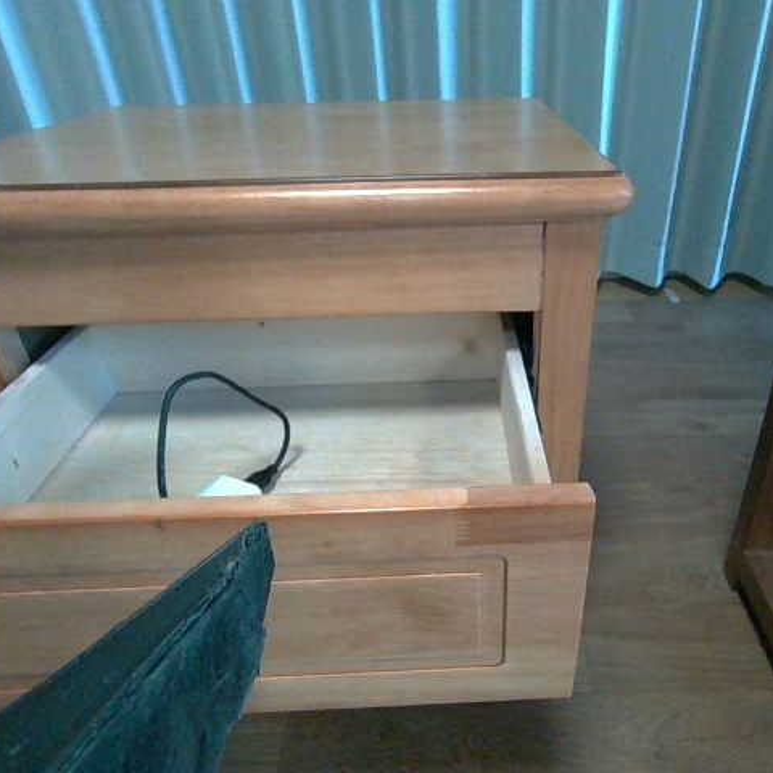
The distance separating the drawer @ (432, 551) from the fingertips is 0.193 m.
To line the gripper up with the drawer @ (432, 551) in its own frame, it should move 0.026 m to the left and 0.134 m down.
